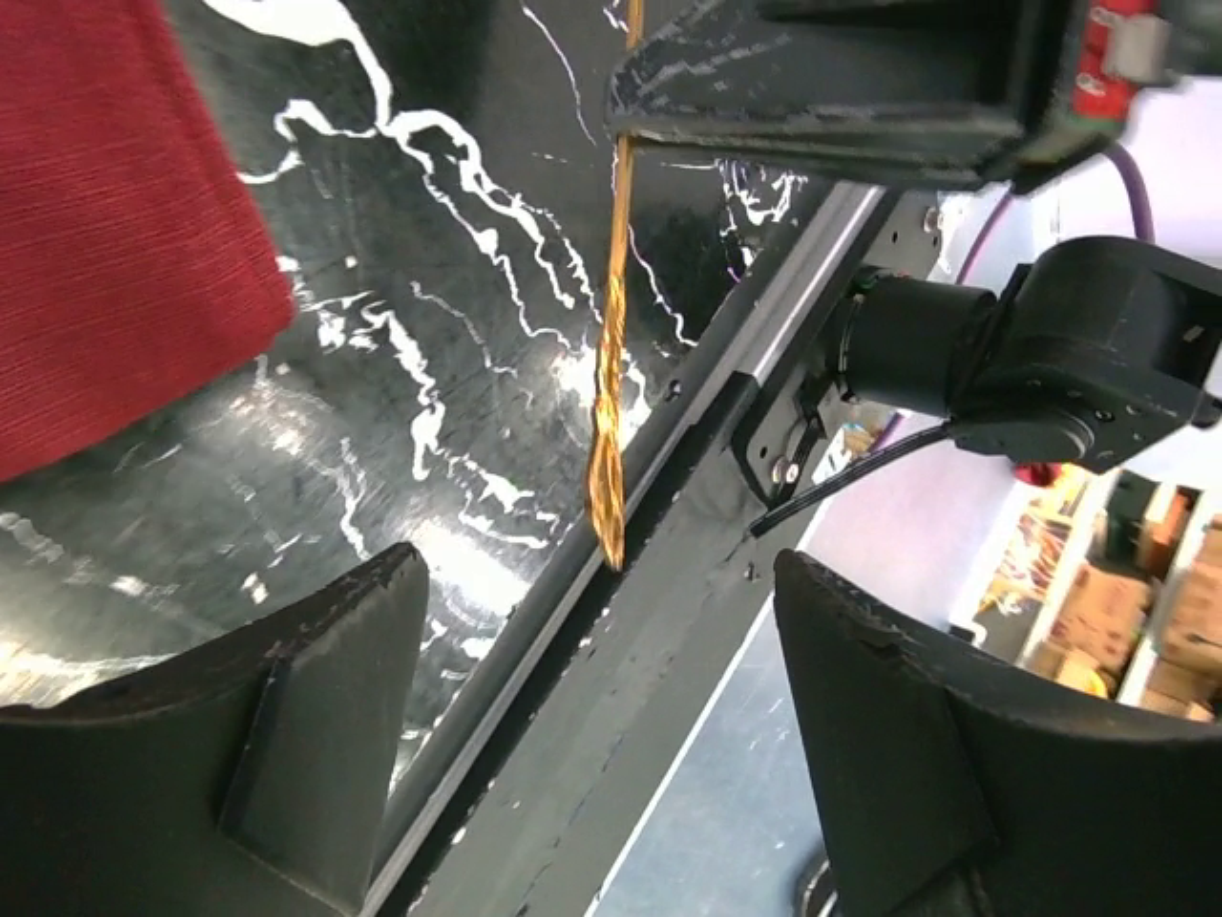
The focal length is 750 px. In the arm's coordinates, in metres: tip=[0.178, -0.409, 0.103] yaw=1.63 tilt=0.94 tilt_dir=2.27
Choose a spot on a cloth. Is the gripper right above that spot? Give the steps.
Cloth: pixel (142, 285)
Going straight down, the gripper lands at: (366, 455)
Error right in the picture ≈ -0.055 m
Error up in the picture ≈ 0.053 m
Picture right, in the arm's axes = (cos(yaw), sin(yaw)) = (cos(1.63), sin(1.63)) = (-0.059, 0.998)
Picture up, in the arm's axes = (-sin(yaw), cos(yaw)) = (-0.998, -0.059)
Move = error right × picture right + error up × picture up = -0.055 × (-0.059, 0.998) + 0.053 × (-0.998, -0.059) = (-0.050, -0.058) m
Goal = tip + move = (0.178, -0.409) + (-0.050, -0.058) = (0.128, -0.467) m
Length of the move = √((-0.050)² + (-0.058)²) = 0.077 m
Lined up (within 0.02 m)? 0.077 ≥ 0.02, so no
